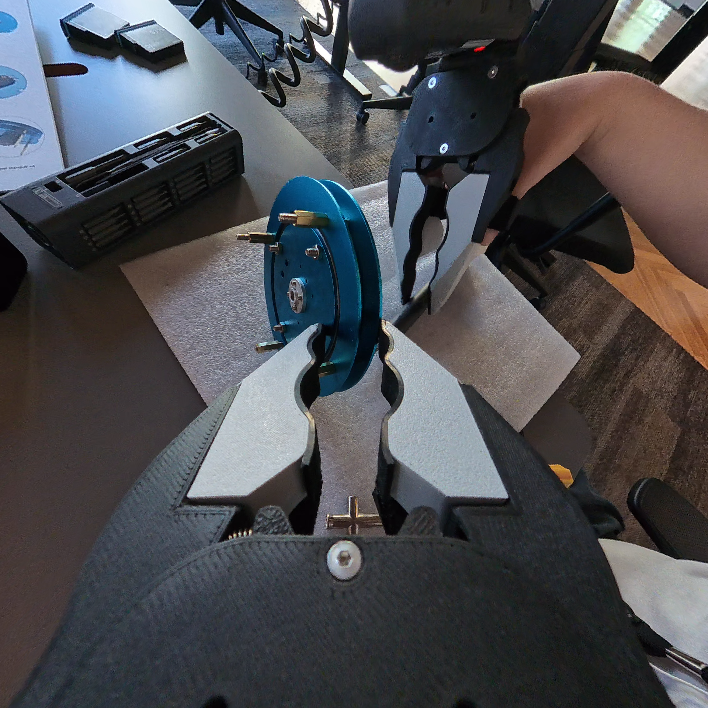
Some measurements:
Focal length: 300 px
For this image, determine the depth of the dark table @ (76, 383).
Approximately 7.1 inches.

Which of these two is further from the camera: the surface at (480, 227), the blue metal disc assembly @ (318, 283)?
It would be the surface at (480, 227).

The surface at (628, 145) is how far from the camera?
8.5 inches from the camera.

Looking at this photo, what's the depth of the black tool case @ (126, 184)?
Approximately 8.1 inches.

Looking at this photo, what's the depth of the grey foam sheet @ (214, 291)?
It's roughly 9.0 inches from the lens.

